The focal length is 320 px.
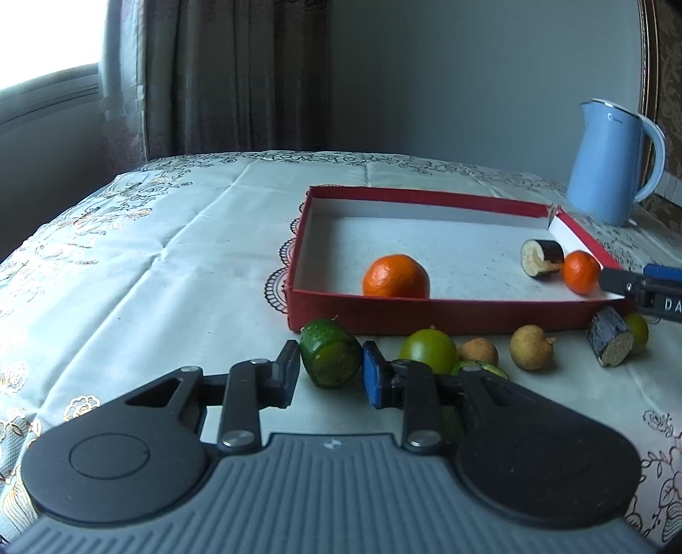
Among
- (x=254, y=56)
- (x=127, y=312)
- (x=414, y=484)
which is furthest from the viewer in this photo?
(x=254, y=56)

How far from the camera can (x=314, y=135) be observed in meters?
1.294

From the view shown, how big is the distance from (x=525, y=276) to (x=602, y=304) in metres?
0.092

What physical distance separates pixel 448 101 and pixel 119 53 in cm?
110.3

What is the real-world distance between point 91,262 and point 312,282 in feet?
0.778

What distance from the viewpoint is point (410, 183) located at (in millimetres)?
476

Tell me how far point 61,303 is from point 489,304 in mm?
340

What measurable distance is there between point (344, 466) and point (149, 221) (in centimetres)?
37.9

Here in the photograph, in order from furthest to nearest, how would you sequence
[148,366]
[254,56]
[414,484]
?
[254,56], [148,366], [414,484]

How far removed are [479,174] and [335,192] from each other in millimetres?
394

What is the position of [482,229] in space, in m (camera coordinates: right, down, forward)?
(0.173, -0.049, 0.340)

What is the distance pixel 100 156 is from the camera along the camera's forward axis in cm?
63.6

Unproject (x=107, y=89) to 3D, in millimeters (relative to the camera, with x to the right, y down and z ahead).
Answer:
(-575, -462, 555)

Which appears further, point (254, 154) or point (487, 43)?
point (487, 43)

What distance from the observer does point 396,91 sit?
1.101 metres

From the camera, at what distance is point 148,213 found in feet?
1.193

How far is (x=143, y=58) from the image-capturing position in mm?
514

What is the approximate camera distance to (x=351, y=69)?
1.124 metres

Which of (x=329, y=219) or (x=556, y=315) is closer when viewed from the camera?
(x=556, y=315)

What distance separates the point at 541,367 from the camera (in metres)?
0.167

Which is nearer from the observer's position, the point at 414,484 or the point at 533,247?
the point at 414,484

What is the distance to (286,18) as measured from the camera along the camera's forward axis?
0.910 meters

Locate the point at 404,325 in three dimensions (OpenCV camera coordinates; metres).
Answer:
(0.045, 0.034, 0.196)
